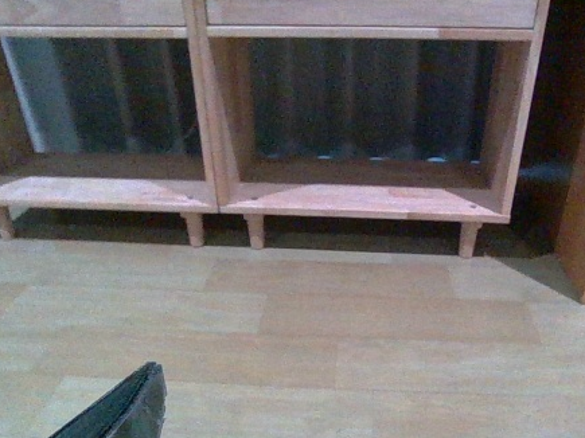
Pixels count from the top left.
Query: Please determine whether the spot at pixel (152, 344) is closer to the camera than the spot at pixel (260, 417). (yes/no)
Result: no
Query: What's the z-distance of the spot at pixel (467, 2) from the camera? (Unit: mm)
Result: Its depth is about 886 millimeters.
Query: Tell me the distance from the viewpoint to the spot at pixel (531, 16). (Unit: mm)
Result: The camera is 880 millimeters from the spot at pixel (531, 16).
